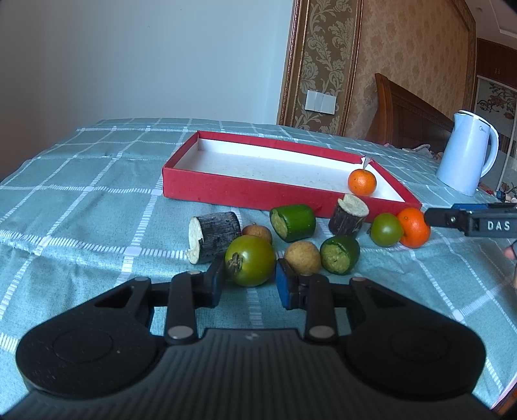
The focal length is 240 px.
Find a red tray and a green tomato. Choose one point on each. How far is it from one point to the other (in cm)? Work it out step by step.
Red tray: pixel (258, 194), depth ≈ 24.0 cm
Green tomato: pixel (250, 265), depth ≈ 13.9 cm
Difference across the image ≈ 4.7 cm
Depth difference = 24.0 − 13.9 = 10.1 cm
Total distance = √(difference across the image² + depth difference²) = √(4.7² + 10.1²) = 11.1 cm
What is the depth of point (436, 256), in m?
0.214
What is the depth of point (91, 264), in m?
0.149
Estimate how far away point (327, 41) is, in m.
0.843
